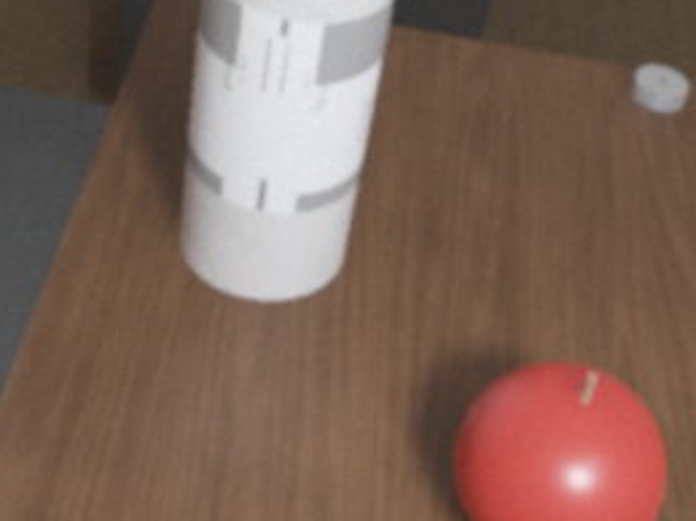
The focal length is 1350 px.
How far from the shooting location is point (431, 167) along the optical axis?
21.59 inches

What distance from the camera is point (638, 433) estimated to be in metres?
0.382

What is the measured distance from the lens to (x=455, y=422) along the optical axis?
0.447 meters

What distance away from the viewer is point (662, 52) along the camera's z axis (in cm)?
221.3

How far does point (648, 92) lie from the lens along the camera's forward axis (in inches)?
23.66

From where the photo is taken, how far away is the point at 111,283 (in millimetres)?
473

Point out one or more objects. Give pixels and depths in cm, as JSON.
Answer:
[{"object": "gear", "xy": [659, 89], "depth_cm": 60.1}]

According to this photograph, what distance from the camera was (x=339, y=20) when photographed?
40.4cm
